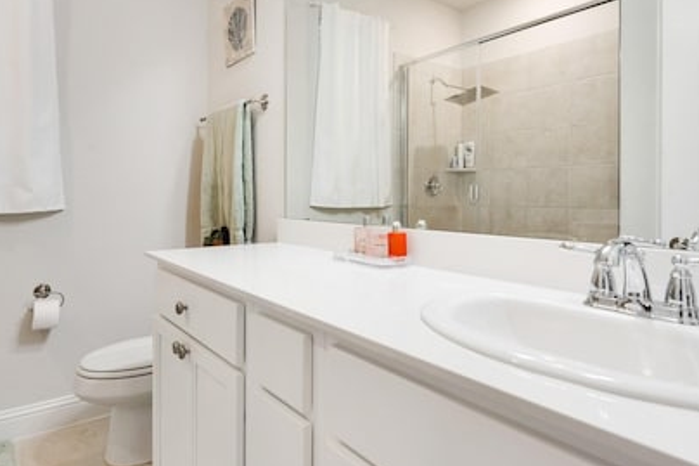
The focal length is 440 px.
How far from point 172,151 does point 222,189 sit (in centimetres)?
42

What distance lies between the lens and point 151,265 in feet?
6.64

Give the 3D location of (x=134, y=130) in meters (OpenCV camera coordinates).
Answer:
(-1.02, -0.48, 1.91)

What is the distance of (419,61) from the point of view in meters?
1.19

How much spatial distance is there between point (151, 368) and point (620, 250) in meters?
1.46

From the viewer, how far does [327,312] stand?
28.7 inches

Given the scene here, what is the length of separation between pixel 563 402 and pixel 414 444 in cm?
20

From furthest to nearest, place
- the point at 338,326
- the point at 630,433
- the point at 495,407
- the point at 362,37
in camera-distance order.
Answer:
1. the point at 362,37
2. the point at 338,326
3. the point at 495,407
4. the point at 630,433

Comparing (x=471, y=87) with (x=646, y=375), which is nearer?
(x=646, y=375)

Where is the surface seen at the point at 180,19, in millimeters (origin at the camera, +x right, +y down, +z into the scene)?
(-843, -1061, 2002)

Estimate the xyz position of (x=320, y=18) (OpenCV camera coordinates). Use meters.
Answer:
(-0.11, -0.77, 1.50)

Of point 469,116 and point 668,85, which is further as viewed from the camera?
point 469,116

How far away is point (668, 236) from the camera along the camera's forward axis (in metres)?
0.84

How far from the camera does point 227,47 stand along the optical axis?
6.34ft

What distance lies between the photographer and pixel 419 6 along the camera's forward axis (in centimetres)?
119

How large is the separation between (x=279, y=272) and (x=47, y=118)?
1302 millimetres

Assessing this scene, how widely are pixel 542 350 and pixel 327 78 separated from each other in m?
1.09

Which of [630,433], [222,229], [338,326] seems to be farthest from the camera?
[222,229]

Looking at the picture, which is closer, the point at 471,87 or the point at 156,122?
the point at 471,87

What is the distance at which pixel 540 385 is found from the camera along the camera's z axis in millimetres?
487

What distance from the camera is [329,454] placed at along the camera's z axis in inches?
27.9

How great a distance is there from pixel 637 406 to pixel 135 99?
208 centimetres

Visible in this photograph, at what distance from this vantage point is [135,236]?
1.97m
